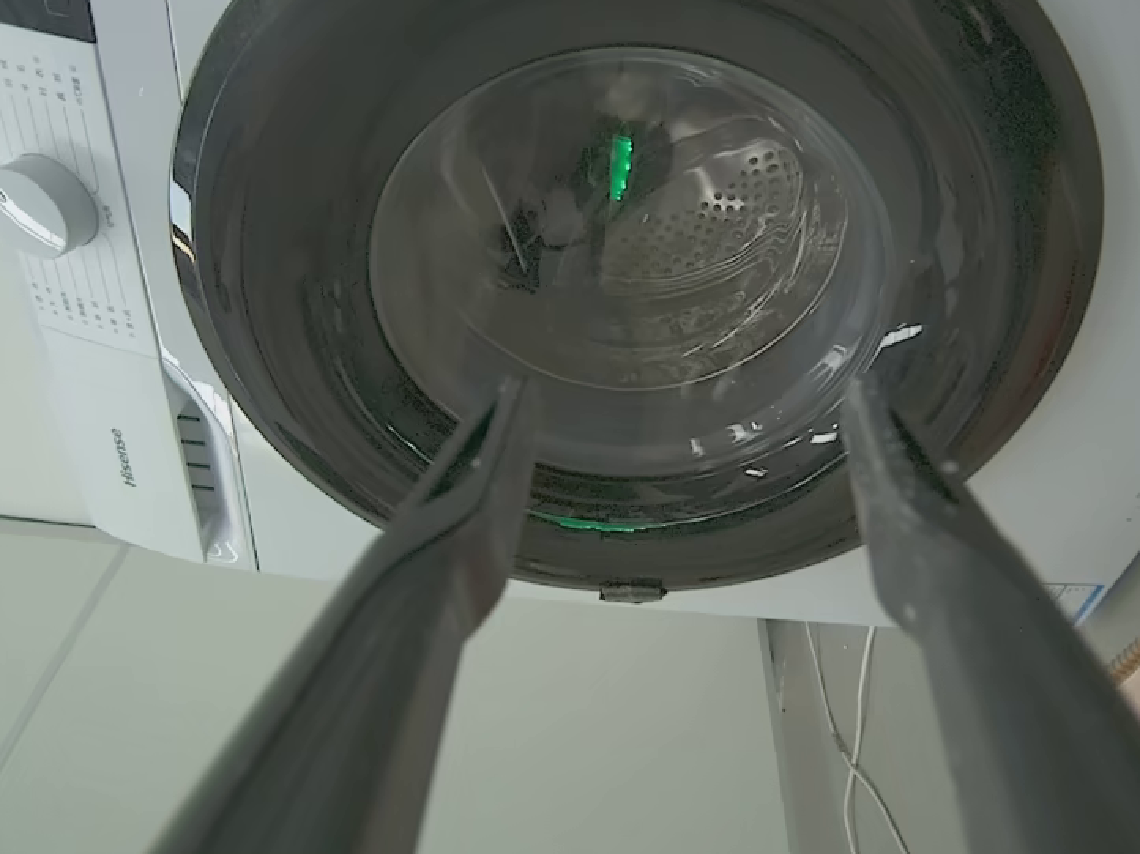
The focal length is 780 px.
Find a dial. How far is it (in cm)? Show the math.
Location: (46, 213)
Edges: (17, 157), (65, 253)
Size in pixels = √((65 − 17)² + (253 − 157)²) = 107 px
Real size ≈ 5.6 cm
Distance from the camera = focal length × real size / size in pixels = 780 × 5.6 / 107 = 40.8 cm
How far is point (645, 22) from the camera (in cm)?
34.6
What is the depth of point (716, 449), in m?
0.56
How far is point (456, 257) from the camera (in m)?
0.46
